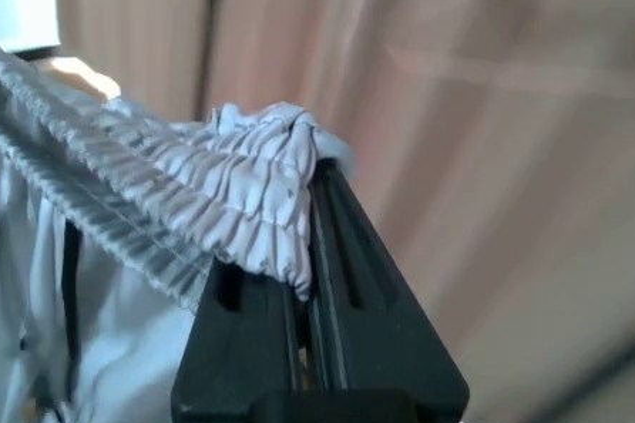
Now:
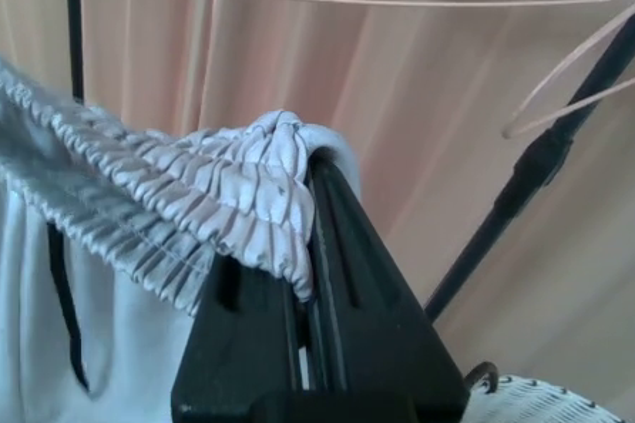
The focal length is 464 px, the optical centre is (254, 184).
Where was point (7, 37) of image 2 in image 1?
[142, 54]
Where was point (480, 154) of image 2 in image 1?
[632, 233]
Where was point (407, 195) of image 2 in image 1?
[533, 263]
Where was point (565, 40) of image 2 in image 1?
out of view
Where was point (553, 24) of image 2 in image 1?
out of view
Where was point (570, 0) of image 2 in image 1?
out of view
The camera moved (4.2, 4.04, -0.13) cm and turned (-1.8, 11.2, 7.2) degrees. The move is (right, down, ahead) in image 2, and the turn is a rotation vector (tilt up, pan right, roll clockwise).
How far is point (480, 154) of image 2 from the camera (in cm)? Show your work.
Same point in image 1: (632, 233)
Lens distortion: small
Corrected for the turn = (632, 233) rotated by (1.8, -11.2, -7.2) degrees = (502, 177)
Parallax in y = 177 − 154 = 23 px
Pixels from centre = 177 − 184 = -7 px
Depth = (focal length × move down − pixels from centre × move ahead) ÷ parallax = (464 × 4.04 − (-7) × (-0.13)) ÷ 23 = (1874.56 − 0.91) ÷ 23 = 1873.65 ÷ 23 = 81.5 cm
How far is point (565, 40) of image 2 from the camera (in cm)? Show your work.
Same point in image 1: out of view, so can't triangulate
Estimated depth ≈ 65.4 cm
